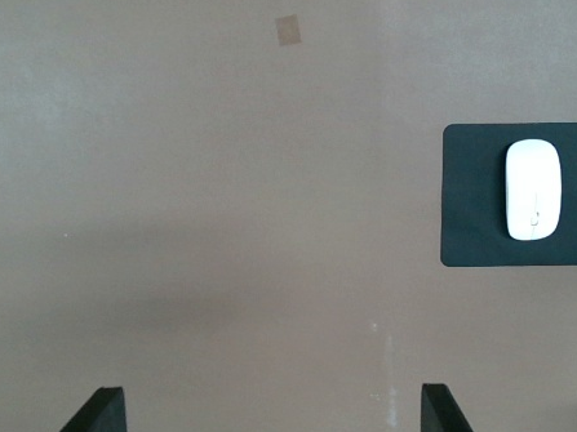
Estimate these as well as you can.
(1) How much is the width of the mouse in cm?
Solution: 5.8
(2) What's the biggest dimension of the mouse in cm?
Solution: 11.1
